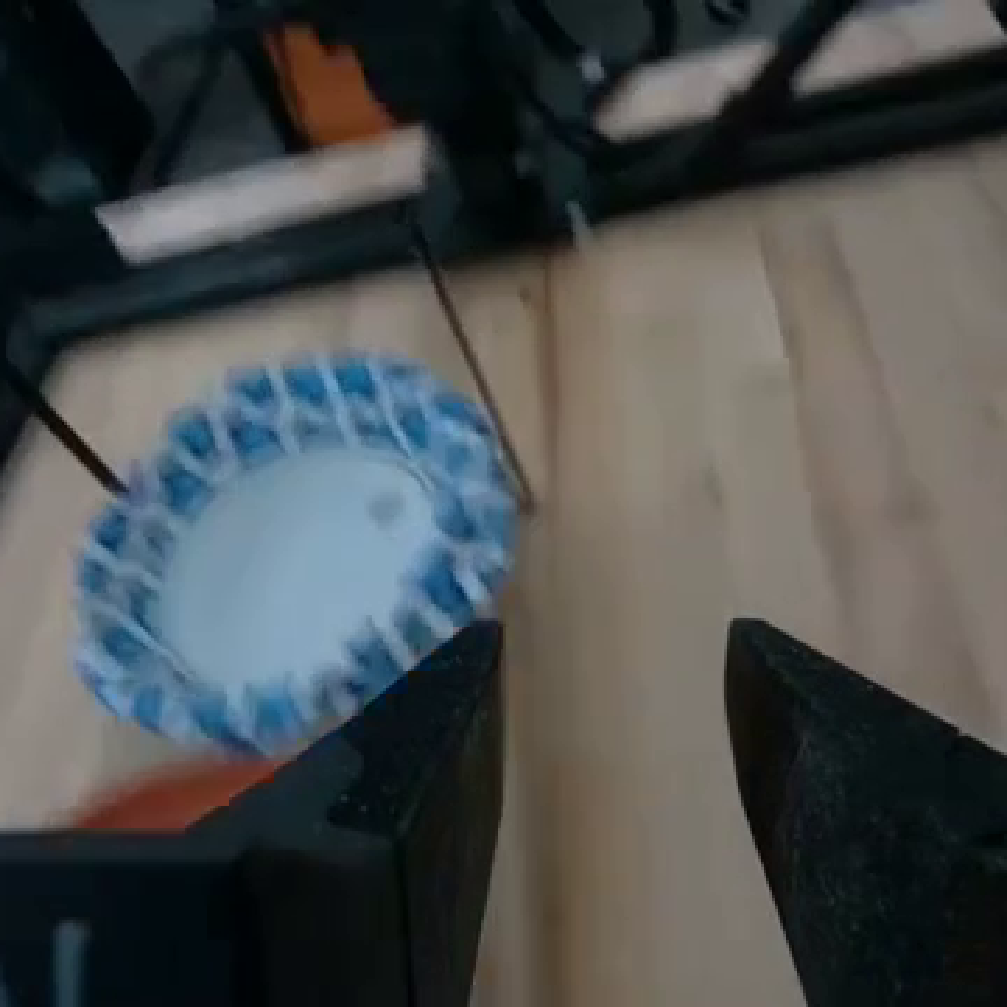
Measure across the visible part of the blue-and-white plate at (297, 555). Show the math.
Actual size: about 19.0 cm
Opposite edges: (94, 690), (475, 405)
Size in the image = sqrt((475 - 94)^2 + (690 - 405)^2) = 476 px
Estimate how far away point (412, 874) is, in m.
0.060
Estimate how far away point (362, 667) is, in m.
0.324
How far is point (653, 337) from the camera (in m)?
0.545
